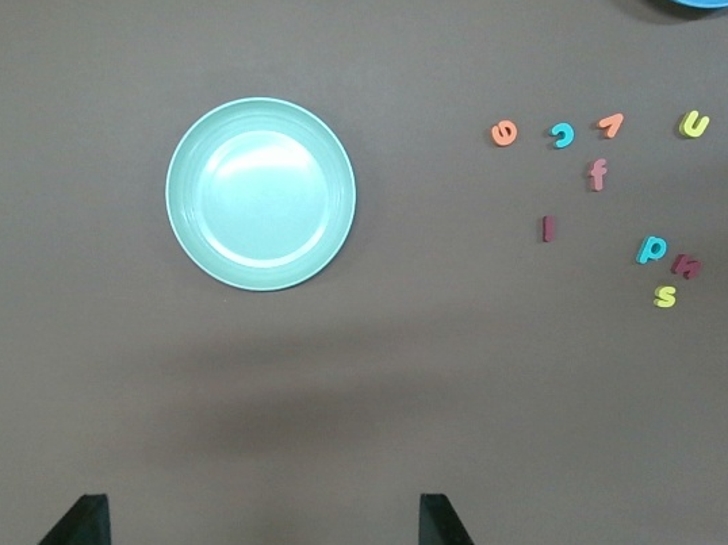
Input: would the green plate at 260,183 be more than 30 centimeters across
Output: no
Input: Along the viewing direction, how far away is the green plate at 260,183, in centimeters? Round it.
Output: 56
